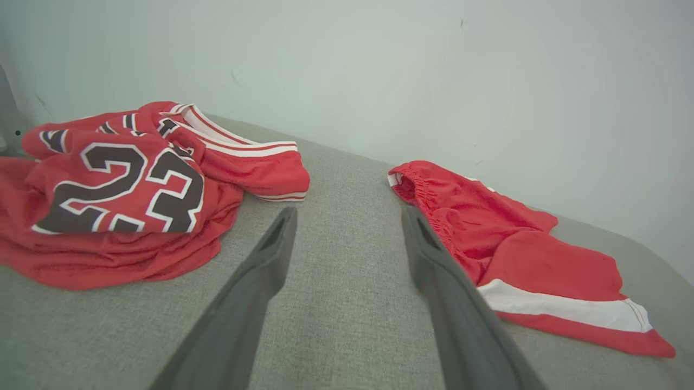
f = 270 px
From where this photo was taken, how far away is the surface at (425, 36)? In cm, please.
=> Around 48.1 centimetres.
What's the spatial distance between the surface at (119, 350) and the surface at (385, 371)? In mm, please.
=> Around 161 millimetres.
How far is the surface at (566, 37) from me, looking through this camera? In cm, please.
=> Around 46.2 centimetres.
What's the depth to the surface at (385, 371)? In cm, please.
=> Around 17.2 centimetres.
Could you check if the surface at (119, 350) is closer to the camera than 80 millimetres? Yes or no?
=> No.
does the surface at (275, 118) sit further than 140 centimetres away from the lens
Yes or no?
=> No.
